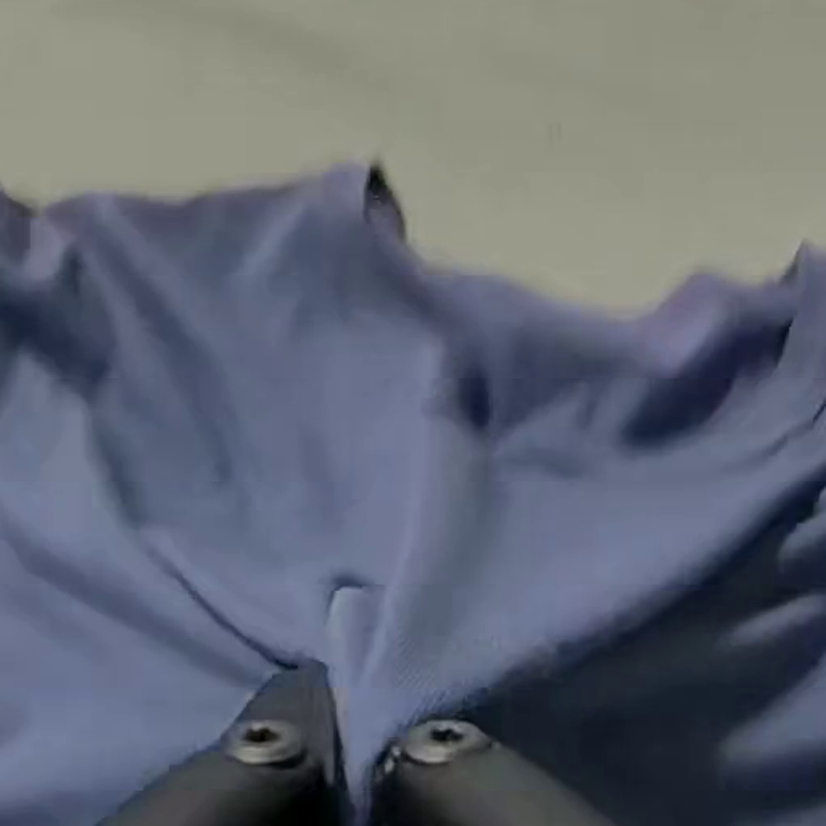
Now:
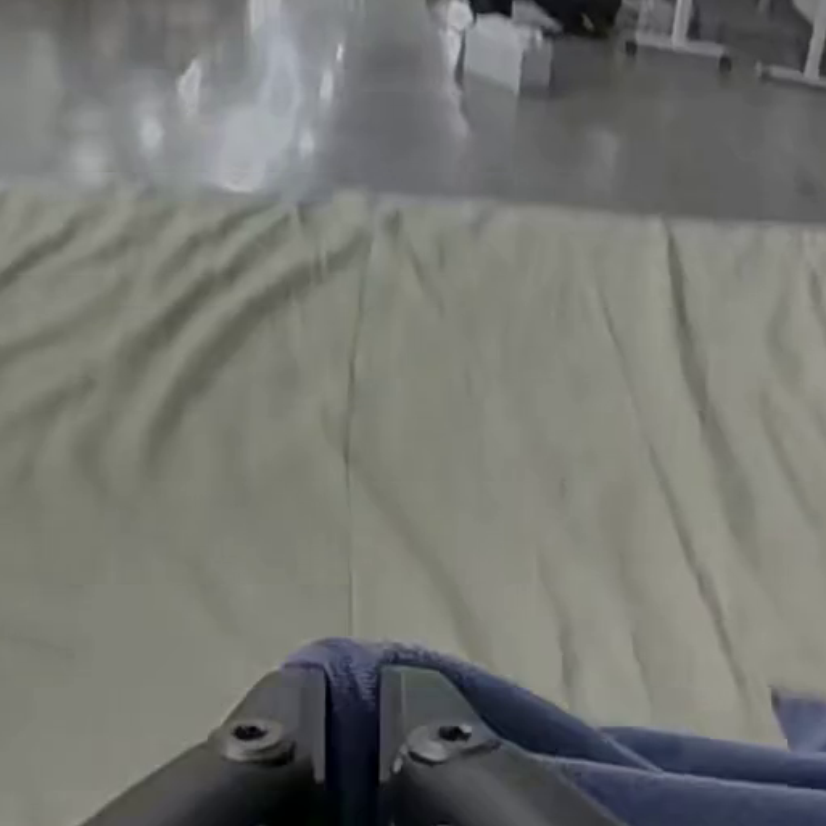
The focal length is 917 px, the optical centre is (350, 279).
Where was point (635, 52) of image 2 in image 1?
out of view
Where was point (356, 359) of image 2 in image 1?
out of view
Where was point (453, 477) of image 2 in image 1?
out of view
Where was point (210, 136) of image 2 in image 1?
out of view
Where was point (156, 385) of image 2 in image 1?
out of view
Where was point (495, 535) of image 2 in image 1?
out of view
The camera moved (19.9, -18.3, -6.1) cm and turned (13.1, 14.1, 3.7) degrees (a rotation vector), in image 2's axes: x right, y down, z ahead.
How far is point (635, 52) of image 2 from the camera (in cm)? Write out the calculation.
Same point in image 1: out of view, so can't triangulate
Estimated depth ≈ 378.3 cm
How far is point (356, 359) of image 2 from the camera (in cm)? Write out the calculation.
Same point in image 1: out of view, so can't triangulate
Estimated depth ≈ 71.9 cm
